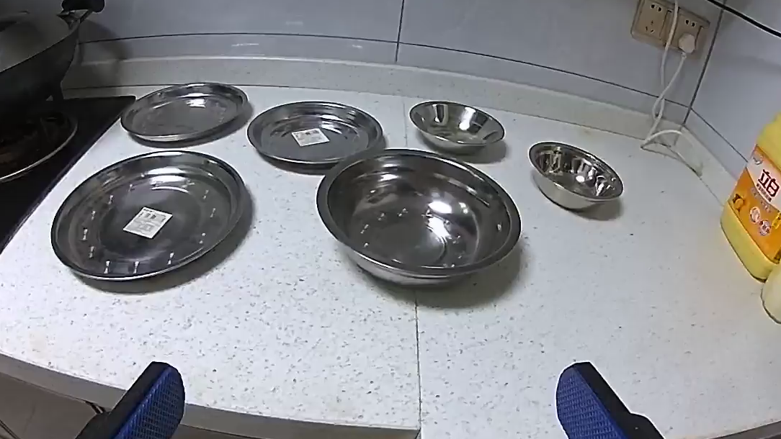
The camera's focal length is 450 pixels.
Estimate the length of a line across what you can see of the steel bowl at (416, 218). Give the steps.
Real span ≈ 17.5 cm
Opposite edges: (318, 191), (514, 247)
Apparent span = sqrt((514 - 318)^2 + (247 - 191)^2) = 204 px
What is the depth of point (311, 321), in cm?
34.4
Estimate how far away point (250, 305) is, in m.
0.35
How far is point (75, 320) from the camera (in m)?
0.31
